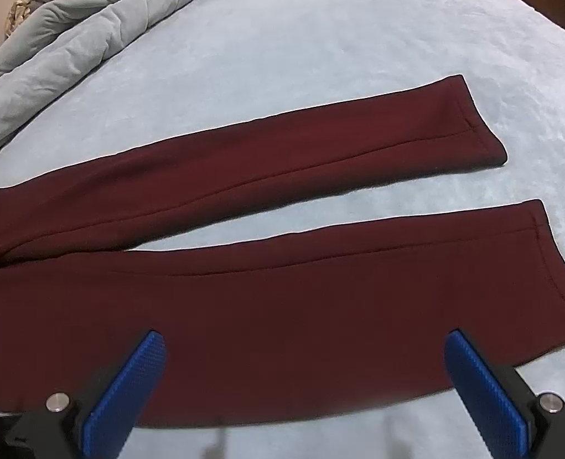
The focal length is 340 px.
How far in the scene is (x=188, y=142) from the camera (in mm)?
396

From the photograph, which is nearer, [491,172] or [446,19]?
[491,172]

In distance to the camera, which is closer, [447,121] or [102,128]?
[447,121]

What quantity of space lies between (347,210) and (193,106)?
295 millimetres

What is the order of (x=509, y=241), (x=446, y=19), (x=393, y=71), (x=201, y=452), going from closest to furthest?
(x=201, y=452), (x=509, y=241), (x=393, y=71), (x=446, y=19)

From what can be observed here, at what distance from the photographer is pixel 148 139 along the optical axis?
0.43 metres

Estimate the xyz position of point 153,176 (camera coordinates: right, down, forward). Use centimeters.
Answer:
(-15.2, -6.2, 37.3)

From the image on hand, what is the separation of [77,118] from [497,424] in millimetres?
698

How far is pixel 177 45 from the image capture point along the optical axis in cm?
63.1

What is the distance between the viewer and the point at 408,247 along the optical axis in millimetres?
252

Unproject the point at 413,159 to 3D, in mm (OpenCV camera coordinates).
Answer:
(122, -66, 296)

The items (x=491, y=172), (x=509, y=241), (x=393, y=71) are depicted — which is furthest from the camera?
(x=393, y=71)

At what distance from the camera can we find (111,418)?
7.1 cm

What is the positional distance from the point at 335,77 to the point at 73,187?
0.39m

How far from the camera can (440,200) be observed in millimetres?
274

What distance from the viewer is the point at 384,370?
0.671 feet

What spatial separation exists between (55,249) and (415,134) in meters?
0.41

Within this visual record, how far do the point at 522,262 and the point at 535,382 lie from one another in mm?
97

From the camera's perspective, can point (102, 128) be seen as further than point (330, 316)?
Yes

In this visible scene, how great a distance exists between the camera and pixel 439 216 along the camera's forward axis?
26.1 cm

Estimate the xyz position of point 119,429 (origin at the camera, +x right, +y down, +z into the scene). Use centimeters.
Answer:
(-4.7, 5.5, 7.4)

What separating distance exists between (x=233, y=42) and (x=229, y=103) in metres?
0.23

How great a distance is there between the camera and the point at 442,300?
22.2 cm
